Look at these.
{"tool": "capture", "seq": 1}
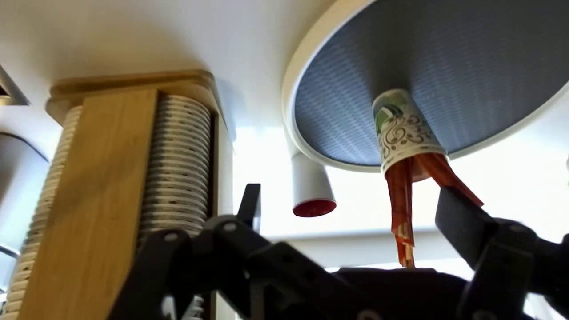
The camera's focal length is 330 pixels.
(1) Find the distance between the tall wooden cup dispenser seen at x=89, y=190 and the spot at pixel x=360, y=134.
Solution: 40.7 centimeters
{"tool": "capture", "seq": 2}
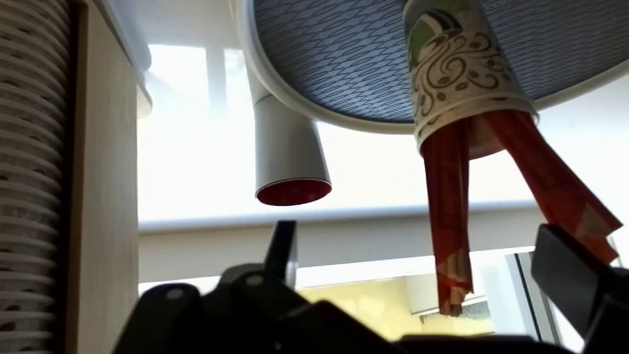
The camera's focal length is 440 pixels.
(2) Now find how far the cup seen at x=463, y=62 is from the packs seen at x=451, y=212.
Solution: 10.8 centimeters
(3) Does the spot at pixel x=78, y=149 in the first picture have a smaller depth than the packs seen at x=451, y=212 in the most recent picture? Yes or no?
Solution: no
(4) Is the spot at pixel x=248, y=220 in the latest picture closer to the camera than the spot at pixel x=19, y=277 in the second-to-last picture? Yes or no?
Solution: no
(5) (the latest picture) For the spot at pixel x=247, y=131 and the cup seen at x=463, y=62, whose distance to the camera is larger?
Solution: the spot at pixel x=247, y=131
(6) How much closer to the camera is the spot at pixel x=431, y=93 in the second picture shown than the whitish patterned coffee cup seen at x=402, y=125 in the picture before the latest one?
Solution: 12.6 centimeters
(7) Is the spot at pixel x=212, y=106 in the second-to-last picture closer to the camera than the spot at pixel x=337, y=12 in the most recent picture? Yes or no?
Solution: no
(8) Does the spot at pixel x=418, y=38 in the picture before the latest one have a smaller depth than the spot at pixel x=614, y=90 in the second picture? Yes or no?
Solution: yes
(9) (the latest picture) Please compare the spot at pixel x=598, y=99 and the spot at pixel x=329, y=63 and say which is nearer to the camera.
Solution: the spot at pixel x=329, y=63
